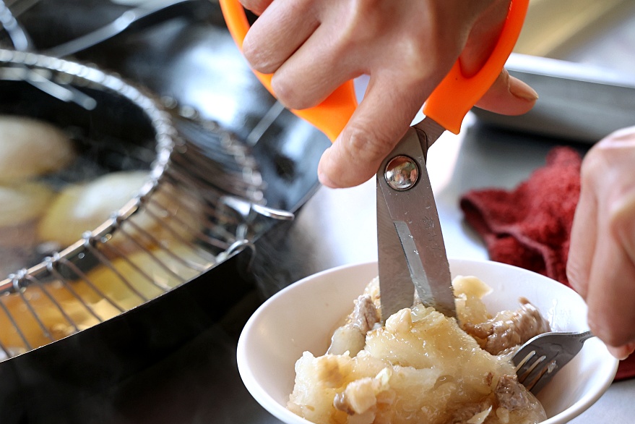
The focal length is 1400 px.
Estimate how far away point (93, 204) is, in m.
0.618
